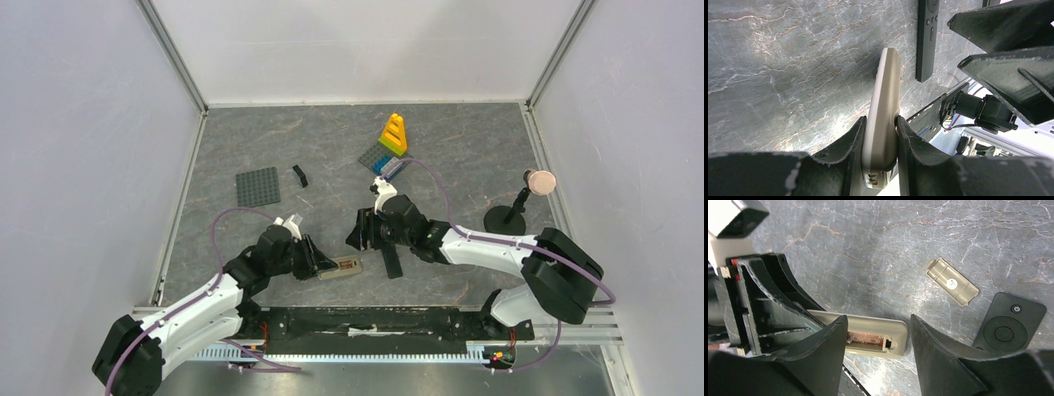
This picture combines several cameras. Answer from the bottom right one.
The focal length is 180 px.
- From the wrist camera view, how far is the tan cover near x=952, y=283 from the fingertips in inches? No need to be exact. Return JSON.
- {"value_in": 4}
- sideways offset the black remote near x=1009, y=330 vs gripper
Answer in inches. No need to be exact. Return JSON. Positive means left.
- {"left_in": -5}
